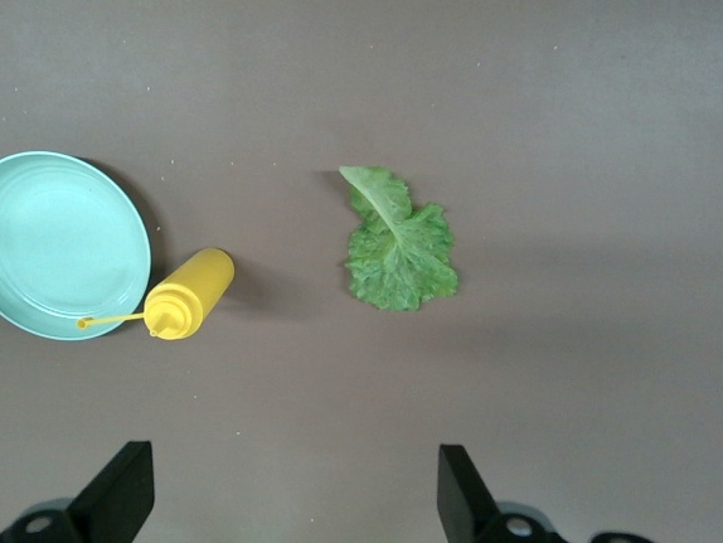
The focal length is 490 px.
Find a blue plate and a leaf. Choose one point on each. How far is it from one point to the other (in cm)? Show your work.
Blue plate: at (53, 238), depth ~ 51.5 cm
Leaf: at (399, 268), depth ~ 50.6 cm
Difference across the image ~ 36.8 cm
Depth difference = 51.5 - 50.6 = 0.9 cm
Distance = sqrt(difference across the image**2 + depth difference**2) = sqrt(36.8**2 + 0.9**2) = 36.8 cm
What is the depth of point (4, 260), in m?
0.519
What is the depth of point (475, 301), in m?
0.527
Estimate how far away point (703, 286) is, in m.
0.515
